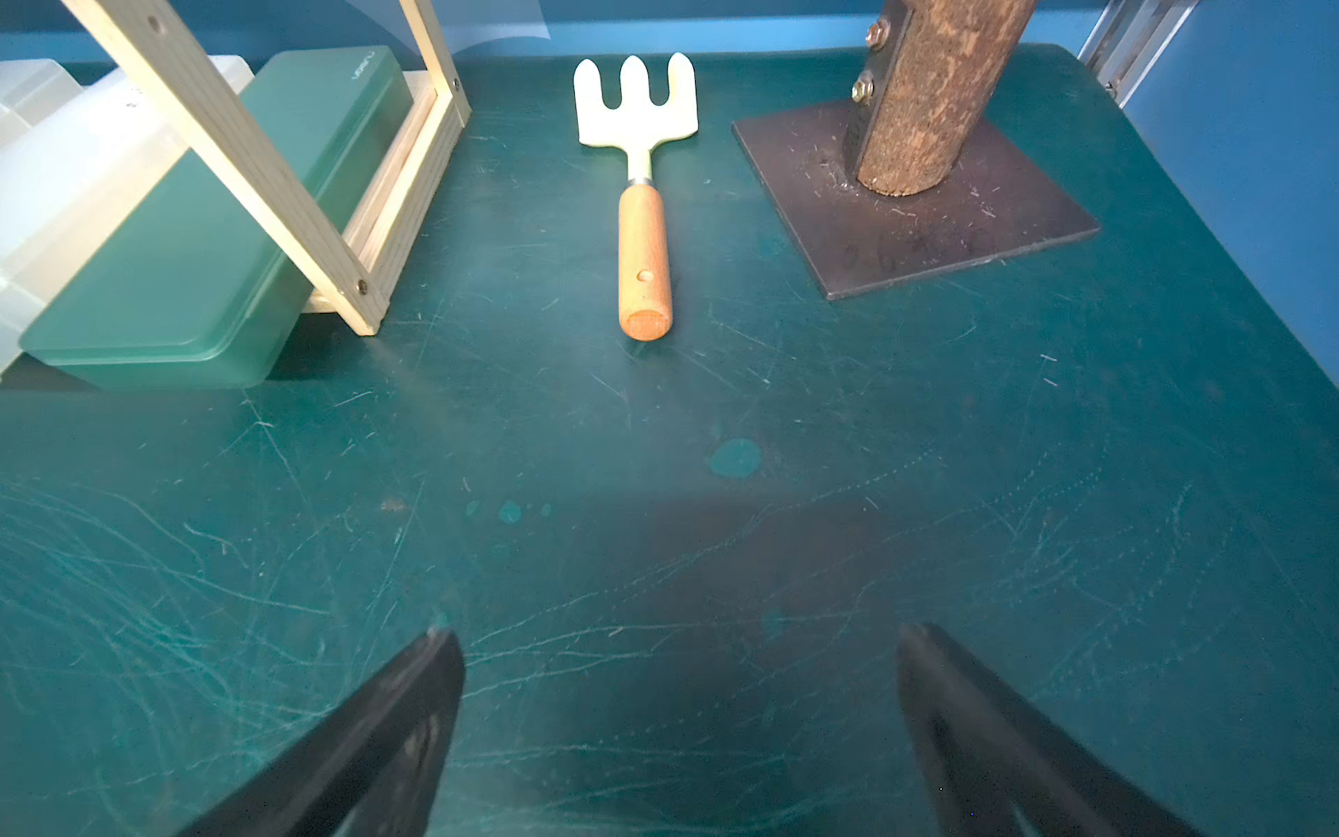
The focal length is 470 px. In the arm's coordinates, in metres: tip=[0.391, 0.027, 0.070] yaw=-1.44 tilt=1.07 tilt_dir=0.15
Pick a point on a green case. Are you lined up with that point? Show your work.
Green case: at (178, 309)
Where the gripper would land if it went straight down: (676, 695)
Error right in the image ~ -0.184 m
Error up in the image ~ 0.110 m
Image right, in the arm's axes = (cos(yaw), sin(yaw)) = (cos(-1.44), sin(-1.44)) = (0.130, -0.991)
Image up, in the arm's axes = (-sin(yaw), cos(yaw)) = (0.991, 0.130)
Move = error right * image right + error up * image up = -0.184 * (0.130, -0.991) + 0.110 * (0.991, 0.130) = (0.085, 0.197) m
Target = tip + move = (0.391, 0.027) + (0.085, 0.197) = (0.476, 0.224) m
Distance to move = sqrt(0.085**2 + 0.197**2) = 0.215 m
Lined up (within 0.02 m)? 0.215 >= 0.02, so no
